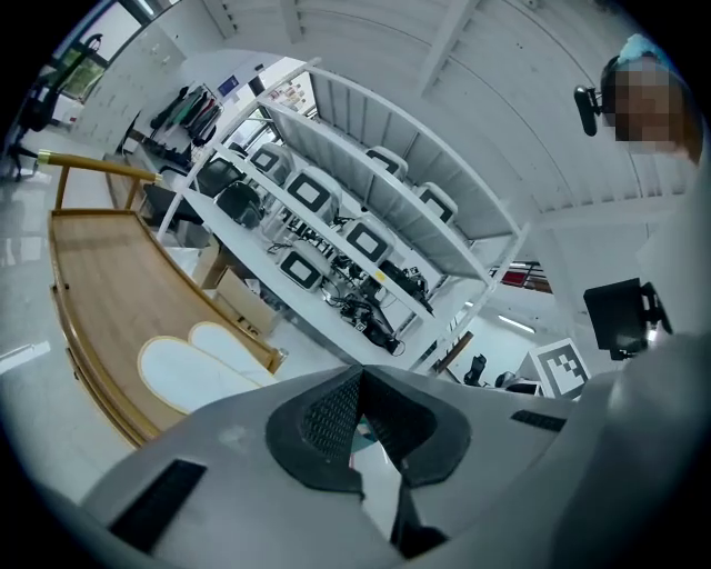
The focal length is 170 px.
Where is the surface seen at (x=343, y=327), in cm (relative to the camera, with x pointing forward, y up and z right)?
(105.0, -27.3, -10.1)

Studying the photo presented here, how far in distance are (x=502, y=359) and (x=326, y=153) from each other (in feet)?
17.657

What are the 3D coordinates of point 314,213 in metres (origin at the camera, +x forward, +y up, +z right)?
(0.883, 0.395, -0.250)

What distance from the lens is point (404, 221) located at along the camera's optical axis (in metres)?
1.140

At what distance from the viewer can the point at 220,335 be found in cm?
28.5

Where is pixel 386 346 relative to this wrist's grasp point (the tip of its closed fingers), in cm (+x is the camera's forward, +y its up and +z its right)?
(115.1, -42.8, 19.8)

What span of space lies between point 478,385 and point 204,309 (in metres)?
4.931

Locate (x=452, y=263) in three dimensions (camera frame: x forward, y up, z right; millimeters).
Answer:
(1121, 149, 670)

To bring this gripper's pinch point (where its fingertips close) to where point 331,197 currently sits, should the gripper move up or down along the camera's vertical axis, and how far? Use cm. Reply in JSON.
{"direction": "up", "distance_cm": 54.3}

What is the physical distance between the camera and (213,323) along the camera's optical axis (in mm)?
293

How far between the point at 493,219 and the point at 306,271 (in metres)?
1.337

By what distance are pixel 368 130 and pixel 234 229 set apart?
123.9 cm

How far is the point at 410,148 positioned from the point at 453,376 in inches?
215.28

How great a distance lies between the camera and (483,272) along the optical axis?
0.858m

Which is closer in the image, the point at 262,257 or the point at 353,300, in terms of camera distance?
the point at 262,257

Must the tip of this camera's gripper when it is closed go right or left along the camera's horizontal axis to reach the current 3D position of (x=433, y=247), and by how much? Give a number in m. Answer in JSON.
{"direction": "right", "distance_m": 0.525}

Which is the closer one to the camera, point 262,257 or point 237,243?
point 237,243

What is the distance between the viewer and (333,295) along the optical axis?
1.298 meters

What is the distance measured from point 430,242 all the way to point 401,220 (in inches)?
10.33

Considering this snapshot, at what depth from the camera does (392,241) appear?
1008mm

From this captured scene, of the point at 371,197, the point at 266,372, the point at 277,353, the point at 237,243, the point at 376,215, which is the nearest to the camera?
the point at 266,372

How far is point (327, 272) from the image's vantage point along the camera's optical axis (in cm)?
105.4

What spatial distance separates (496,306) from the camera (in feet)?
14.065

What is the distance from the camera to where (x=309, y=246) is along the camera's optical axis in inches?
39.85

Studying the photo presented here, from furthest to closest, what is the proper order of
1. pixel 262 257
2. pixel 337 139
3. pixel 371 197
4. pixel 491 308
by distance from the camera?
pixel 491 308 → pixel 371 197 → pixel 262 257 → pixel 337 139

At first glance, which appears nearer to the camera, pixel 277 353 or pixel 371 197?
pixel 277 353

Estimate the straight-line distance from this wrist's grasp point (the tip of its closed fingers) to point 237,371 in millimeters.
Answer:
282
